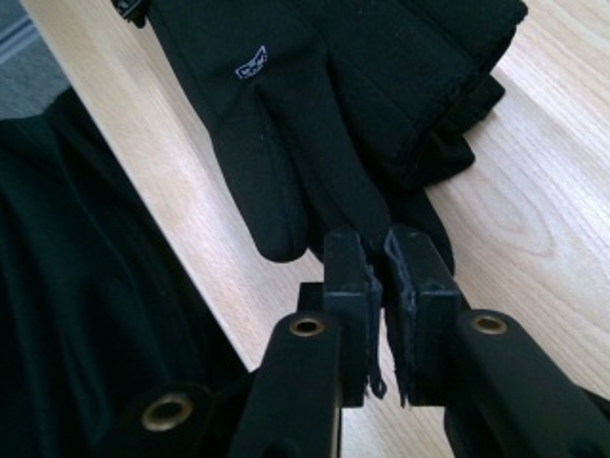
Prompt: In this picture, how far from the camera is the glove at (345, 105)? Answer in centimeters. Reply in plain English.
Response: From the lens, the glove at (345, 105) is about 12.7 centimeters away.

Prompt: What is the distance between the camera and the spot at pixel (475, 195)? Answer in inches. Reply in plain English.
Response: The distance from the camera to the spot at pixel (475, 195) is 6.2 inches.

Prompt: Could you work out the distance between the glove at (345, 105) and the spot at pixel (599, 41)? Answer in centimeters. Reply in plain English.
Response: The straight-line distance between the glove at (345, 105) and the spot at pixel (599, 41) is 12.1 centimeters.

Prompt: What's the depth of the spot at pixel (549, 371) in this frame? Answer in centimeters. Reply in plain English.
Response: Looking through the camera, the spot at pixel (549, 371) is about 5.5 centimeters away.

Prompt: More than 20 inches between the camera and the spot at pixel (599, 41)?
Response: No.

